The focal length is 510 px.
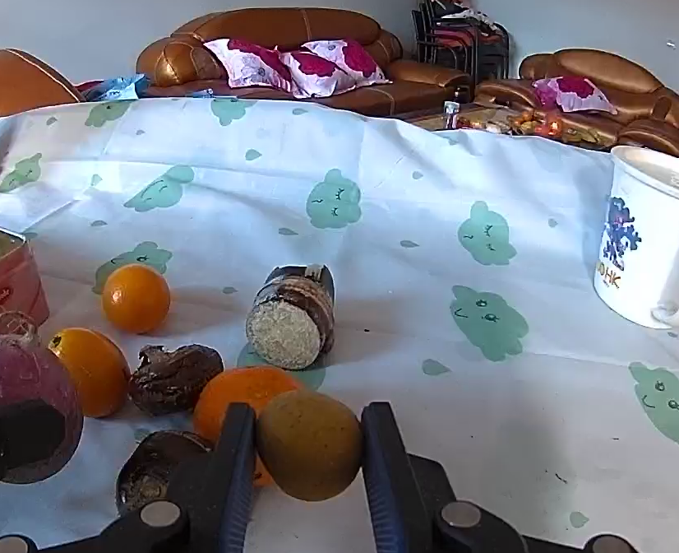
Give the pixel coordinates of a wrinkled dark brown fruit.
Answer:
(176,375)

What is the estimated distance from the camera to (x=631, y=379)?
23.8 centimetres

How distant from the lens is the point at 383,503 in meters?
0.088

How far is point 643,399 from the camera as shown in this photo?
225 millimetres

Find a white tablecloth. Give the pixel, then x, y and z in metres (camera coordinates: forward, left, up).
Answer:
(464, 182), at (0.388, -0.099, 0.074)

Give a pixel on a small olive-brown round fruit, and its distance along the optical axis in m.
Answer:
(309, 445), 0.105 m

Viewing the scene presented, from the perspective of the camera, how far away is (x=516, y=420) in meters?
0.211

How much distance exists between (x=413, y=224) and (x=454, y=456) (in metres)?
0.218

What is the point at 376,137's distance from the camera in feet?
1.351

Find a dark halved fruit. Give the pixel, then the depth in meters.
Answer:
(155, 470), 0.144 meters

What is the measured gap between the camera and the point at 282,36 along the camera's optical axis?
2.793m

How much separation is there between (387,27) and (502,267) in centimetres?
414.5

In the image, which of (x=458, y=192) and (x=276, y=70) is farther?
(x=276, y=70)

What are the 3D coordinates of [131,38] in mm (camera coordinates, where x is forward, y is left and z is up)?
(2405, 1126, 1330)

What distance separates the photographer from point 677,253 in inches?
9.87

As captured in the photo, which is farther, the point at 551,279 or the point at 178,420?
the point at 551,279

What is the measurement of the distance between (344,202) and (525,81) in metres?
3.442

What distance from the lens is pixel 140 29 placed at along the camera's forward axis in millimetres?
2419

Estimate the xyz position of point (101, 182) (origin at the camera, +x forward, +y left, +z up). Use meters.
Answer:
(0.414, 0.213, 0.086)

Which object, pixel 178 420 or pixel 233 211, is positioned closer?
pixel 178 420

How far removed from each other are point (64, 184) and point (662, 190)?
474 millimetres

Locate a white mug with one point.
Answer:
[661, 235]
